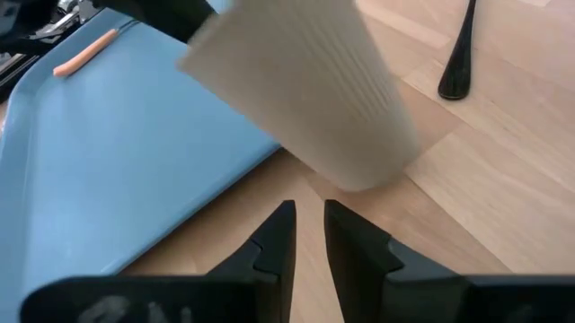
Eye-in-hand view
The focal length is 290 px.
<question>How much lateral travel brings the tool tip in line with the spoon seen at column 458, row 54?</question>
<answer>Right: 3.9 inches.</answer>
<question>Robot, how far up or down in your own frame do you need to shift to line up with the spoon seen at column 458, row 54?</question>
<answer>Up: 2.1 inches.</answer>
<question>Tell me whether the jaws would still fall short of the spoon seen at column 458, row 54 once pushed 10 inches along their axis. Write 1 for yes and 0 for no.</question>
<answer>0</answer>
